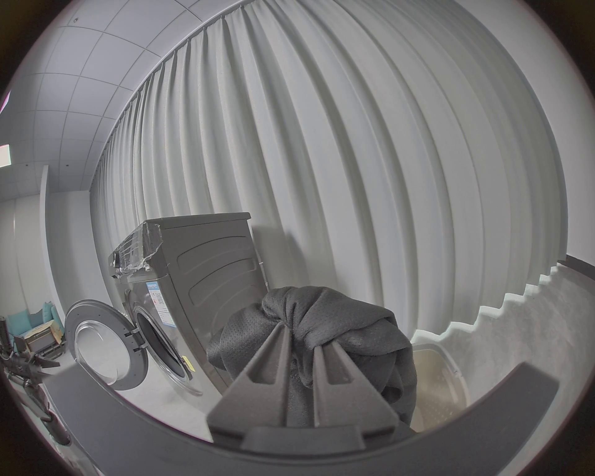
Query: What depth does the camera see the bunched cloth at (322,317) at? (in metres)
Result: 0.073 m
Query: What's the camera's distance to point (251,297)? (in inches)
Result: 21.1 in
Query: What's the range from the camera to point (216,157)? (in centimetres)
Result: 79.5 cm
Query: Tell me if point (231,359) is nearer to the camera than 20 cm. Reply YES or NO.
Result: YES
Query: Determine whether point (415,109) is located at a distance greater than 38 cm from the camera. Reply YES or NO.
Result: YES
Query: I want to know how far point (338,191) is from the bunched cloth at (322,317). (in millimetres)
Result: 652 mm
